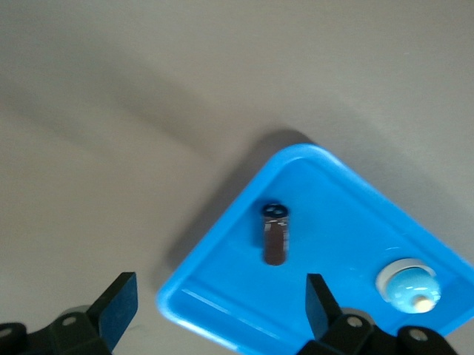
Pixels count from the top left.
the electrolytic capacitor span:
6.6 cm
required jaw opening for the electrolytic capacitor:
2.4 cm
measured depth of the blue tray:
36.6 cm
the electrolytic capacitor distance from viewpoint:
28.8 cm
